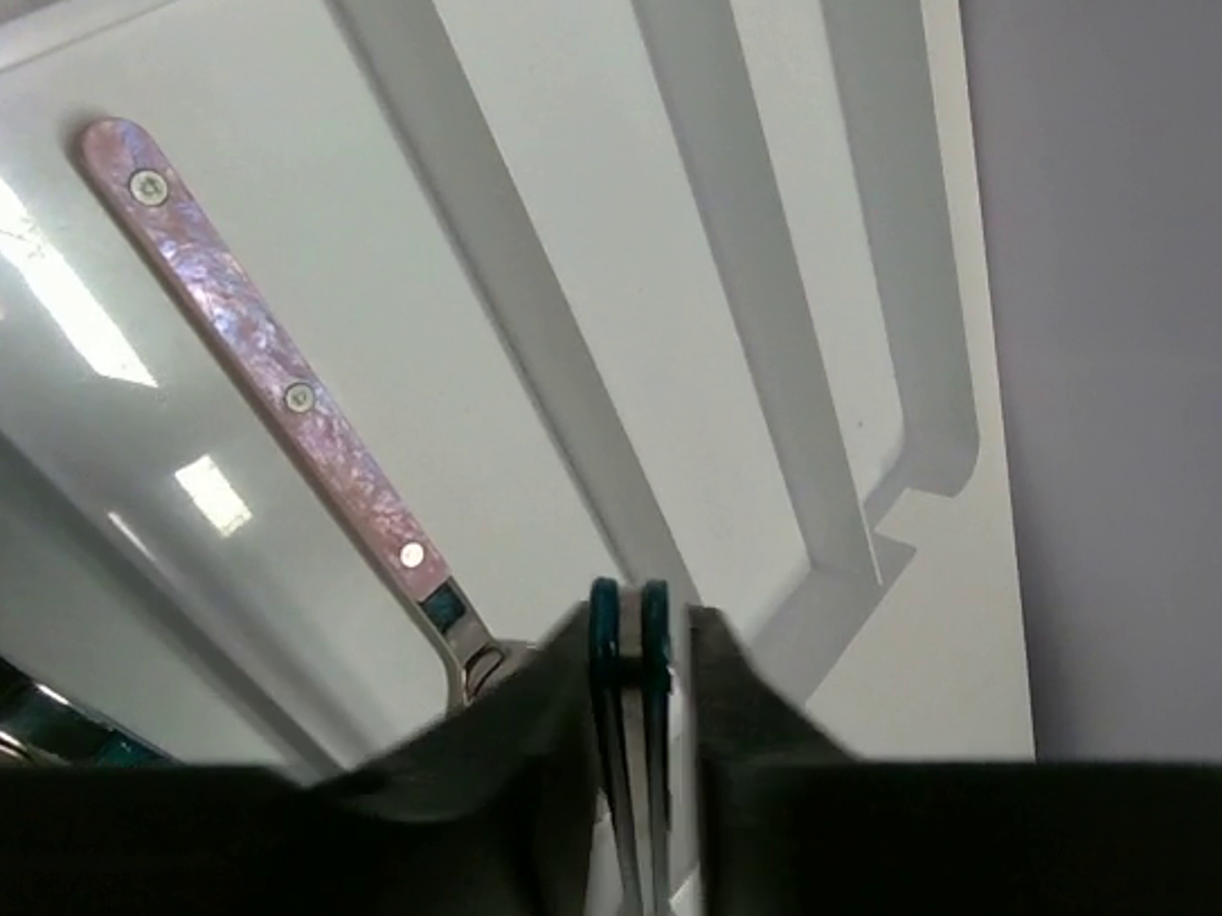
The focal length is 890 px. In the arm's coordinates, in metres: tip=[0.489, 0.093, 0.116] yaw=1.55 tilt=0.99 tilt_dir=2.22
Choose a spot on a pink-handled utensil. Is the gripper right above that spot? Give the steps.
Pink-handled utensil: at (271, 361)
Where the gripper would land: (359, 512)
Error right in the image ≈ -0.014 m
Error up in the image ≈ 0.036 m
Image right, in the arm's axes = (cos(yaw), sin(yaw)) = (cos(1.55), sin(1.55)) = (0.021, 1.000)
Image up, in the arm's axes = (-sin(yaw), cos(yaw)) = (-1.000, 0.021)
Move = error right × image right + error up × image up = -0.014 × (0.021, 1.000) + 0.036 × (-1.000, 0.021) = (-0.036, -0.013) m
Target = tip + move = (0.489, 0.093) + (-0.036, -0.013) = (0.453, 0.080) m
Distance to move = √((-0.036)² + (-0.013)²) = 0.038 m
Lined up (within 0.02 m)? 0.038 ≥ 0.02, so no
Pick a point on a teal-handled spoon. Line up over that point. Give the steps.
Teal-handled spoon: at (624, 651)
Where the gripper would land: (359, 512)
Error right in the image ≈ -0.019 m, after correcting for the viewing angle (in raw pixels, the point is right of the landing spot)
Error up in the image ≈ 0.007 m, after correcting for the viewing angle (in raw pixels, the point is below the landing spot)
Image right, in the arm's axes = (cos(yaw), sin(yaw)) = (cos(1.55), sin(1.55)) = (0.021, 1.000)
Image up, in the arm's axes = (-sin(yaw), cos(yaw)) = (-1.000, 0.021)
Move = error right × image right + error up × image up = -0.019 × (0.021, 1.000) + 0.007 × (-1.000, 0.021) = (-0.007, -0.019) m
Target = tip + move = (0.489, 0.093) + (-0.007, -0.019) = (0.482, 0.074) m
Distance to move = √((-0.007)² + (-0.019)²) = 0.02025 m
Lined up already (within 0.02 m)? 0.02025 ≥ 0.02, so no
